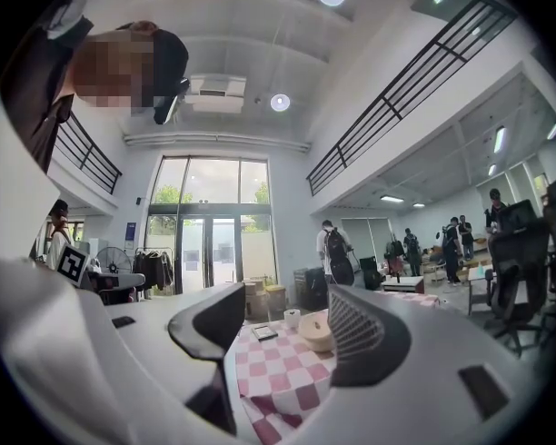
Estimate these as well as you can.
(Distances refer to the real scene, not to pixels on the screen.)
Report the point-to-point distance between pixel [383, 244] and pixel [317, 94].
6.30 meters
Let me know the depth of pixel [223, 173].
4.04 meters
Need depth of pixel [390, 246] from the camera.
4.89 meters
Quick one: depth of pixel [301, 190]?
4.24 meters
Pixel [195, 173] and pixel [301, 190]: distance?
3.39 meters
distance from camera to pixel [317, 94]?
3.20 meters
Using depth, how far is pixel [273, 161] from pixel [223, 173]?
1.65 meters
